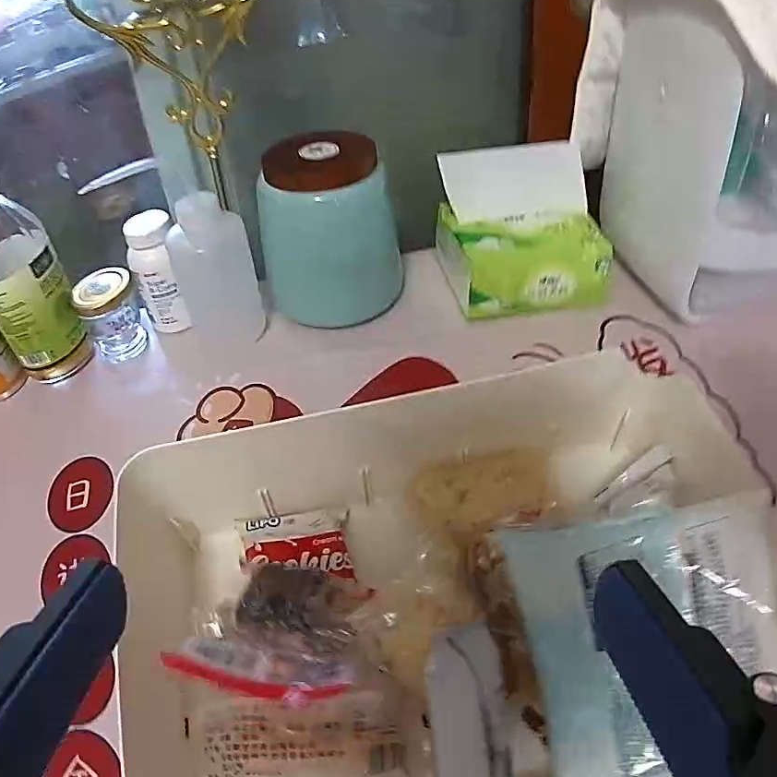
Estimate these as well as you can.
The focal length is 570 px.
1. How wide is the mint-green container @ column 334, row 265 from the gripper's point of view?
around 10.1 cm
